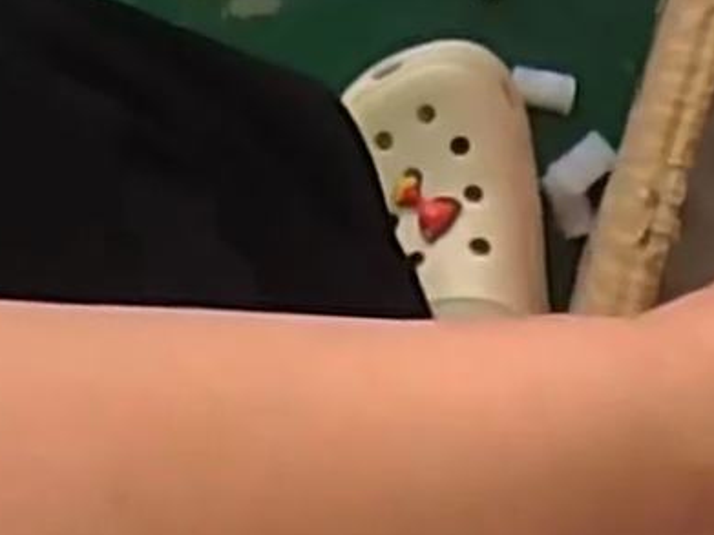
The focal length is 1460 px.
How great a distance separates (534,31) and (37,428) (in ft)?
1.548

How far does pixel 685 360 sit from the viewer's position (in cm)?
28.6

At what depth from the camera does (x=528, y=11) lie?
663 millimetres

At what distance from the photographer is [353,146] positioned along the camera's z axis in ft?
1.869

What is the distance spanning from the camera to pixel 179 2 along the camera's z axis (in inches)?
27.14

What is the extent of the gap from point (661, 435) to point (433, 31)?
16.26 inches

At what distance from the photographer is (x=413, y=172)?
2.040ft

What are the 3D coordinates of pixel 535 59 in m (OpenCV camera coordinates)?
(0.082, -0.095, 0.663)

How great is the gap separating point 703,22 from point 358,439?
0.149 meters

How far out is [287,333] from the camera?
0.852 feet

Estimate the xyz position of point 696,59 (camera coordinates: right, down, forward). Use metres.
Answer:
(0.082, -0.050, 0.348)

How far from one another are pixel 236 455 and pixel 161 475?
0.015 m

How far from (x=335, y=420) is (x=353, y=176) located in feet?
1.000

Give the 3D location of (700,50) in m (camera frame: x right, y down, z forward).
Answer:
(0.083, -0.052, 0.348)

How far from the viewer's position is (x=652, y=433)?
281 mm

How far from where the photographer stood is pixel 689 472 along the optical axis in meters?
0.285

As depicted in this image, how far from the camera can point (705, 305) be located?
0.971 ft

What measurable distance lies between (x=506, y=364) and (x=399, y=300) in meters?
0.281
